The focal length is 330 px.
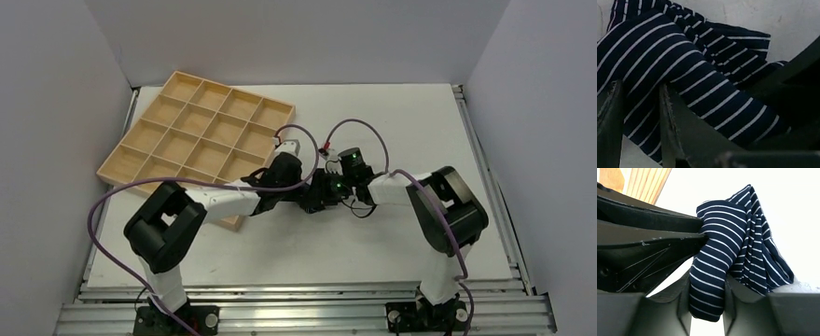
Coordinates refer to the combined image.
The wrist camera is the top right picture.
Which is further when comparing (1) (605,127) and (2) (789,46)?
(2) (789,46)

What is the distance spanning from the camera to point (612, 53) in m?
0.15

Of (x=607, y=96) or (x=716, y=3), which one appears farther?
(x=716, y=3)

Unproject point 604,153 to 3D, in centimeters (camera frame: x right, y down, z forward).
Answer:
(-2.8, 1.9, 8.8)

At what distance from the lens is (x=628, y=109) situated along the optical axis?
0.15 m

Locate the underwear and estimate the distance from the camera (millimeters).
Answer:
(664, 49), 147 millimeters

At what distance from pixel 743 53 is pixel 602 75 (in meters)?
0.08

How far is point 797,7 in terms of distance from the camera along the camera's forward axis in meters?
0.20

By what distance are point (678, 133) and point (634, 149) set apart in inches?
3.84

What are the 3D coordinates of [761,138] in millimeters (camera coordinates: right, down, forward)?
(23, 23, 154)

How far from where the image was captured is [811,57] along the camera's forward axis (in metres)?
0.14

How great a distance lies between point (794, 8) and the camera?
0.20 meters

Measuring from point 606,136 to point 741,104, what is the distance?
75mm

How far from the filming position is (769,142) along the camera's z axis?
0.448ft

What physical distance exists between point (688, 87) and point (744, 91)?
36mm

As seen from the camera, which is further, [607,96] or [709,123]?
[709,123]

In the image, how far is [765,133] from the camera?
155 mm

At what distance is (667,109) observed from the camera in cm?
11.0
